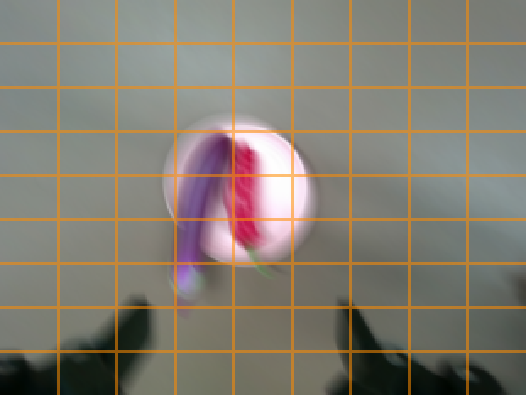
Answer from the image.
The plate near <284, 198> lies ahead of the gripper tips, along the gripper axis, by 287 millimeters.
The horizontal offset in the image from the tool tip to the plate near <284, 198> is 37 millimeters right.
